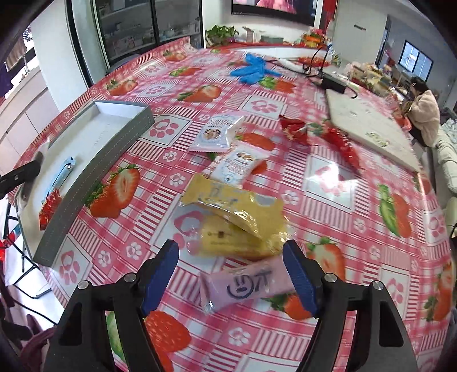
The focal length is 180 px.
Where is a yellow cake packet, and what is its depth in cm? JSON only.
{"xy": [257, 213], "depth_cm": 14.9}
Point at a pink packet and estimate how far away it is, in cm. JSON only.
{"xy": [265, 278], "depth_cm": 12.6}
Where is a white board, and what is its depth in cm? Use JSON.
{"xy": [364, 124], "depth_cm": 25.8}
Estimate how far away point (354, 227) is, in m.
0.17
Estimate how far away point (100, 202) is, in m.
0.18
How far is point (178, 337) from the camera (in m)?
0.11
